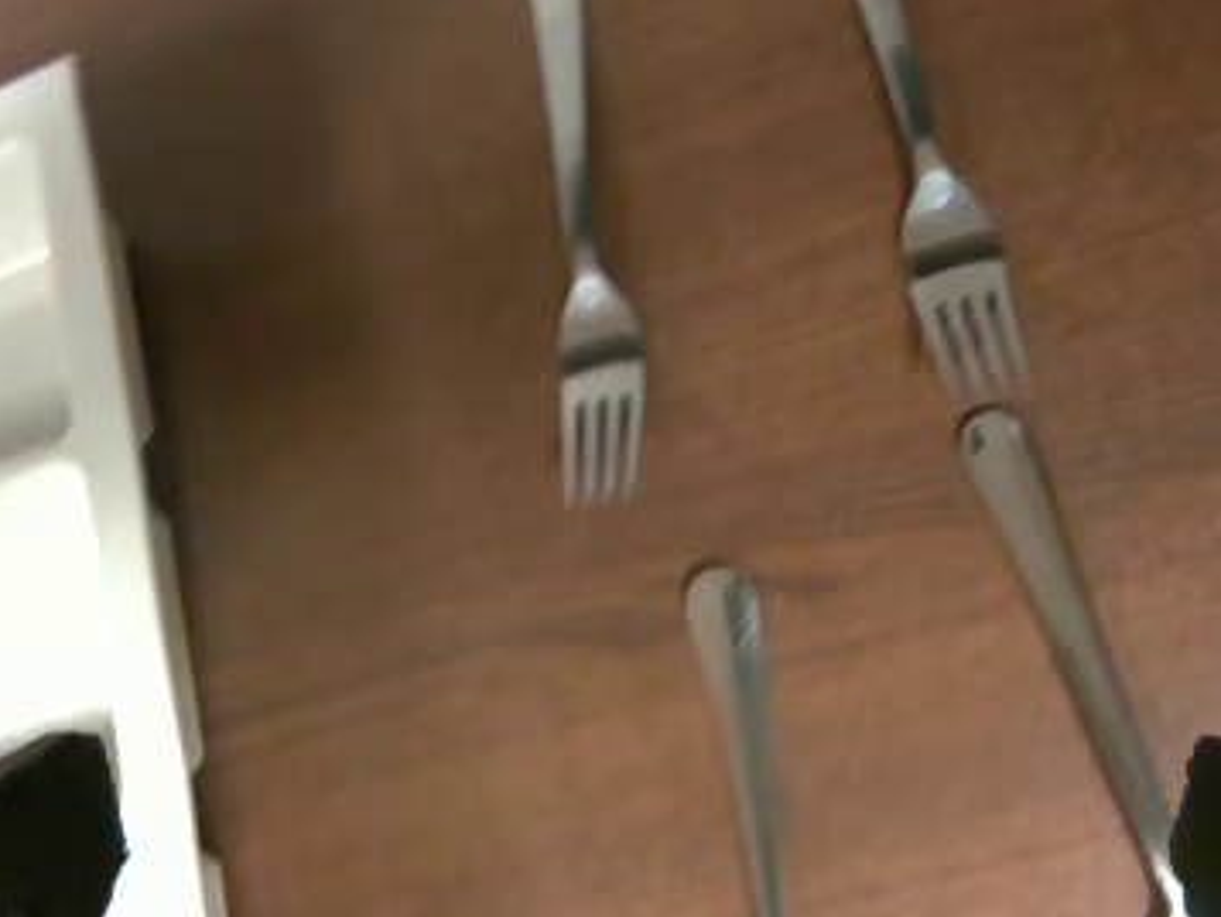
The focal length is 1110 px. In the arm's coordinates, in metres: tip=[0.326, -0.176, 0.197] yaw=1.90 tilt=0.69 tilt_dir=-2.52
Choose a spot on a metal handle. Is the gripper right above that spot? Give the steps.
Metal handle: at (719, 590)
Spot straight below the gripper: (818, 695)
Gap right in the image ≈ -0.026 m
Gap up in the image ≈ 0.027 m
Image right, in the arm's axes = (cos(yaw), sin(yaw)) = (cos(1.90), sin(1.90)) = (-0.323, 0.946)
Image up, in the arm's axes = (-sin(yaw), cos(yaw)) = (-0.946, -0.323)
Move = gap right · image right + gap up · image up = -0.026 · (-0.323, 0.946) + 0.027 · (-0.946, -0.323) = (-0.017, -0.033) m
New position = tip + move = (0.326, -0.176) + (-0.017, -0.033) = (0.309, -0.209) m
Distance to move = √((-0.017)² + (-0.033)²) = 0.037 m
Lined up (within 0.02 m)? 0.037 ≥ 0.02, so no
